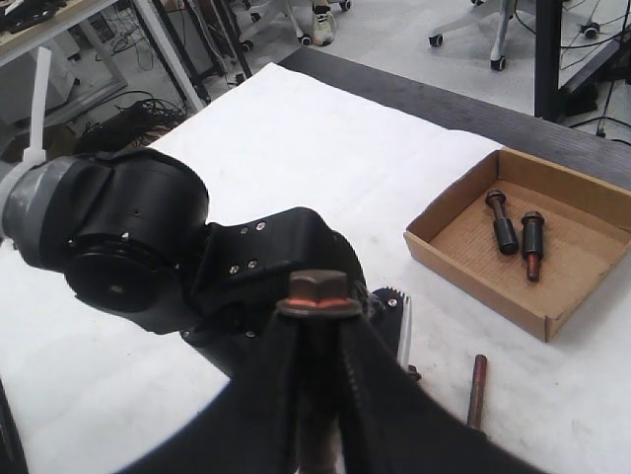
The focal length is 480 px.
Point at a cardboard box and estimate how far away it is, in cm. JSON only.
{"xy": [472, 281], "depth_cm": 43.0}
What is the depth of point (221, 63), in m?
2.483
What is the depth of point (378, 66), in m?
2.123
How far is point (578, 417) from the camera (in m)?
0.360
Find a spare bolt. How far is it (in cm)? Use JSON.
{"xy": [475, 390], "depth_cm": 38.7}
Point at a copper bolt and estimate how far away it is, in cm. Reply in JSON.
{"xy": [317, 292], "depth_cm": 10.7}
